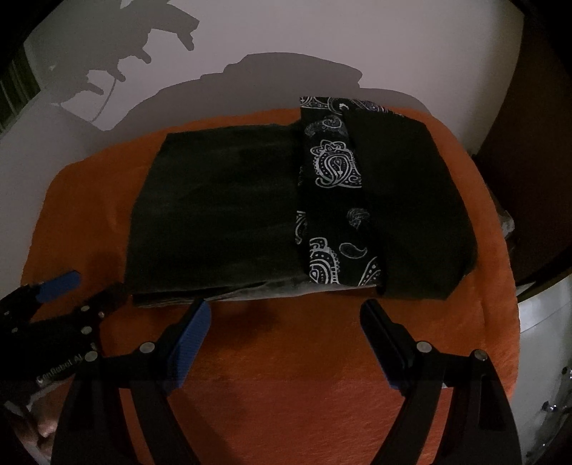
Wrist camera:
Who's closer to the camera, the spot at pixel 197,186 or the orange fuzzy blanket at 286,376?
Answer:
The orange fuzzy blanket at 286,376
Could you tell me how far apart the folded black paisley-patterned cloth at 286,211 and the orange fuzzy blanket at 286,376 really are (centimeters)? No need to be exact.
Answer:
19 centimeters
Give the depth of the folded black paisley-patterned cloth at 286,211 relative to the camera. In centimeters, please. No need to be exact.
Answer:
24 centimeters
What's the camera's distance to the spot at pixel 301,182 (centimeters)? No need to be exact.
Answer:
25 centimeters
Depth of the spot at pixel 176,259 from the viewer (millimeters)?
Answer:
233 millimeters
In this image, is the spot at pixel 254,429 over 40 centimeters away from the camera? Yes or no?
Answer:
No
